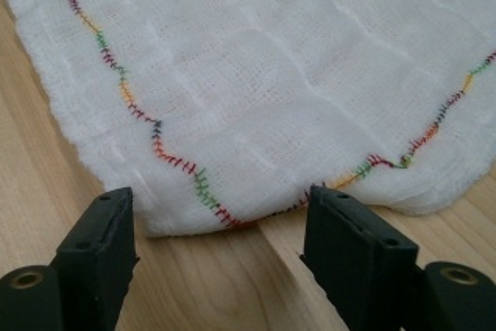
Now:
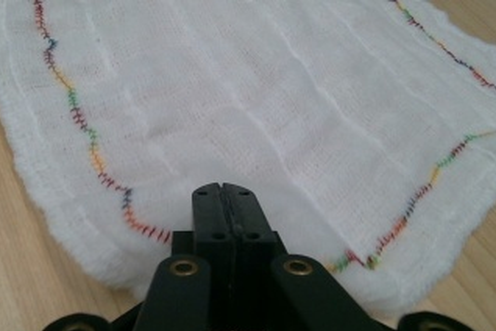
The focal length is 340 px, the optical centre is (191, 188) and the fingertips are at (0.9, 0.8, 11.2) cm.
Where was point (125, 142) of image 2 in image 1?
[152, 72]
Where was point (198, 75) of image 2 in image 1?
[215, 2]
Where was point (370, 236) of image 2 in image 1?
[401, 139]
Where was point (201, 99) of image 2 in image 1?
[219, 23]
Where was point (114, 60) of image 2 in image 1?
out of view
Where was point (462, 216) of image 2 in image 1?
out of view
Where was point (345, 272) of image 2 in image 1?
[369, 177]
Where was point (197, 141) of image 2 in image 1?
[218, 63]
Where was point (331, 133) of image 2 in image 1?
[354, 47]
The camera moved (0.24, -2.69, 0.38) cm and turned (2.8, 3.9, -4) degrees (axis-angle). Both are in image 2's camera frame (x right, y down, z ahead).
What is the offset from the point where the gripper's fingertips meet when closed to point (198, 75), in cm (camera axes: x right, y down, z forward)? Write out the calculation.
Same point in image 1: (215, 2)
Lens distortion: small
Corrected for the turn = (215, 2) rotated by (-2.8, -3.9, 4) degrees = (203, 25)
Disparity in y = 25 - 75 = -50 px
Pixels from centre = 25 - 188 = -163 px
Depth = (focal length * move down - pixels from centre * move ahead) / disparity = (340 * (-2.69) - (-163) * 0.38) / (-50) = (-914.6 - (-61.94)) / (-50) = -852.66 / (-50) = 17.1 cm
Right of the camera = (x - centre x) * depth / focal length = (198 - 191) * 17.1 / 340 = 0.4 cm
Down from the camera = (y - centre y) * depth / focal length = (75 - 188) * 17.1 / 340 = -5.7 cm
Offset = (right, down, depth) - fingertips = (0.4, -5.7, 17.1) - (0.9, 0.8, 11.2) = (-0.5, -6.5, 5.9) cm
If I closed now, would that point be between the fingertips? no
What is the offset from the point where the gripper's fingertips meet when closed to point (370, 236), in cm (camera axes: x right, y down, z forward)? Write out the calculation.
Same point in image 1: (401, 139)
Lens distortion: small
Corrected for the turn = (401, 139) rotated by (-2.8, -3.9, 4) degrees = (372, 171)
Disparity in y = 171 - 236 = -65 px
Pixels from centre = 171 - 188 = -17 px
Depth = (focal length * move down - pixels from centre * move ahead) / disparity = (340 * (-2.69) - (-17) * 0.38) / (-65) = (-914.6 - (-6.46)) / (-65) = -908.14 / (-65) = 14.0 cm
Right of the camera = (x - centre x) * depth / focal length = (370 - 191) * 14.0 / 340 = 7.4 cm
Down from the camera = (y - centre y) * depth / focal length = (236 - 188) * 14.0 / 340 = 2.0 cm
Offset = (right, down, depth) - fingertips = (7.4, 2.0, 14.0) - (0.9, 0.8, 11.2) = (6.5, 1.2, 2.8) cm
If I closed now, would that point be between the fingertips? no
